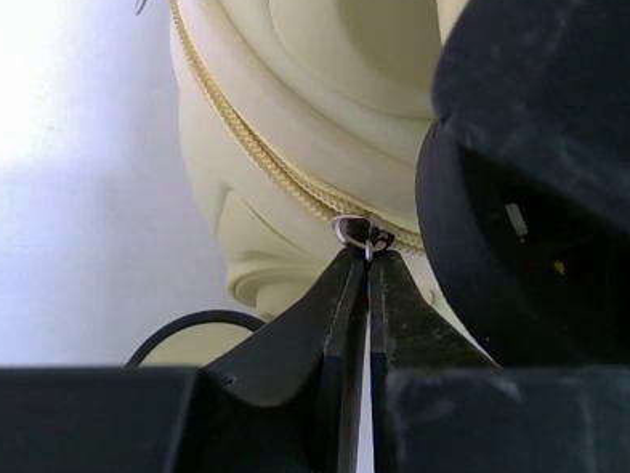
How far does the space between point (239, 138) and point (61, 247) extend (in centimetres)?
11.6

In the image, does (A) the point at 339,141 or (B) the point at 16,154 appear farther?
(B) the point at 16,154

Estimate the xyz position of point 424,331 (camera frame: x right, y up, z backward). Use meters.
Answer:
(0.016, -0.014, -0.092)

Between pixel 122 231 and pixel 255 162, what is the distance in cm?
10.8

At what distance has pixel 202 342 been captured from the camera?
24.0 centimetres

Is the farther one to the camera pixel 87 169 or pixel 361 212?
pixel 87 169

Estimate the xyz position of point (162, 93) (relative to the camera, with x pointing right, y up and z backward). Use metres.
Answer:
(-0.068, 0.064, -0.288)

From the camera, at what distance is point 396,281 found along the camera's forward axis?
0.118 meters

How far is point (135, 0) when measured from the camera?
1.016 ft

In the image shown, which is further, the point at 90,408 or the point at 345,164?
the point at 345,164

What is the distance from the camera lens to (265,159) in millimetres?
160

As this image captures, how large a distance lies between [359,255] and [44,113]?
0.611ft

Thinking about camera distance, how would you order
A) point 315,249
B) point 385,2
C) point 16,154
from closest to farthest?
point 385,2
point 315,249
point 16,154

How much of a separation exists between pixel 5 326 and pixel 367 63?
166 millimetres

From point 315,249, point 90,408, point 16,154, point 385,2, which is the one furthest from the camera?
point 16,154

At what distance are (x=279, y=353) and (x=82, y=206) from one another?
0.191 metres

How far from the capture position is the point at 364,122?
0.461 ft

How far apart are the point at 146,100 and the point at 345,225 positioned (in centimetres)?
16.2

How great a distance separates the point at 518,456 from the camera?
1.21 inches

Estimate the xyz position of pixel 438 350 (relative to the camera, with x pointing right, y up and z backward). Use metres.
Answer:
(0.017, -0.015, -0.085)

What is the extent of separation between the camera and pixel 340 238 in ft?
0.520

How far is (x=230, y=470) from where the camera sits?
0.048 m

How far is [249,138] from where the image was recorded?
0.160 meters
